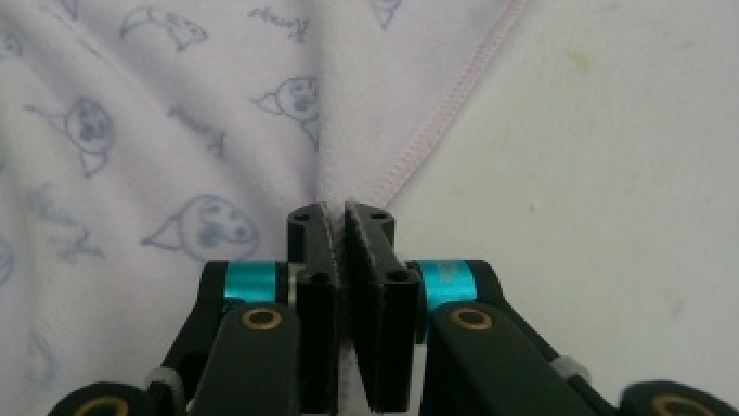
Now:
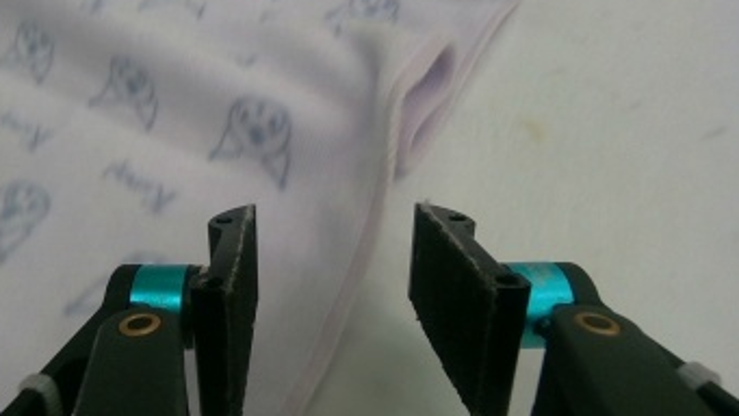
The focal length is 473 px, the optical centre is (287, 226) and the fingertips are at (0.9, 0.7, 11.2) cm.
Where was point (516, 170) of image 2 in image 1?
[560, 98]
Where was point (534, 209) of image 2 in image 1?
[574, 133]
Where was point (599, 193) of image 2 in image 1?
[640, 123]
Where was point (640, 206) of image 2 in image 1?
[679, 138]
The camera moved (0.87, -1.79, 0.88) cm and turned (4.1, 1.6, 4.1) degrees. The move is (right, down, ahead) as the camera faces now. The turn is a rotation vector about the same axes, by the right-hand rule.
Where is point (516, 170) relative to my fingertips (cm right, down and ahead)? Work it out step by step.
In image 1: (560, 98)
Lens distortion: small
Without the rotation = (560, 98) rotated by (-4.1, -1.6, -4.1) degrees = (530, 117)
Disparity in y = 117 - 170 = -53 px
Pixels from centre = 117 - 226 = -109 px
Depth = (focal length * move down - pixels from centre * move ahead) / disparity = (473 * (-1.79) - (-109) * 0.88) / (-53) = (-846.67 - (-95.92)) / (-53) = -750.75 / (-53) = 14.2 cm
Right of the camera = (x - centre x) * depth / focal length = (516 - 287) * 14.2 / 473 = 6.9 cm
Down from the camera = (y - centre y) * depth / focal length = (170 - 226) * 14.2 / 473 = -1.7 cm
From the fingertips = (right, down, depth) - fingertips = (6.9, -1.7, 14.2) - (0.9, 0.7, 11.2) = (6.0, -2.4, 3.0) cm
Between the fingers? no
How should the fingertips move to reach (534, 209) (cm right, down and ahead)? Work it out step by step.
In image 1: (574, 133)
Lens distortion: small
Without the rotation = (574, 133) rotated by (-4.1, -1.6, -4.1) degrees = (547, 150)
Disparity in y = 150 - 209 = -59 px
Pixels from centre = 150 - 226 = -76 px
Depth = (focal length * move down - pixels from centre * move ahead) / disparity = (473 * (-1.79) - (-76) * 0.88) / (-59) = (-846.67 - (-66.88)) / (-59) = -779.79 / (-59) = 13.2 cm
Right of the camera = (x - centre x) * depth / focal length = (534 - 287) * 13.2 / 473 = 6.9 cm
Down from the camera = (y - centre y) * depth / focal length = (209 - 226) * 13.2 / 473 = -0.5 cm
From the fingertips = (right, down, depth) - fingertips = (6.9, -0.5, 13.2) - (0.9, 0.7, 11.2) = (6.0, -1.2, 2.0) cm
Between the fingers? no
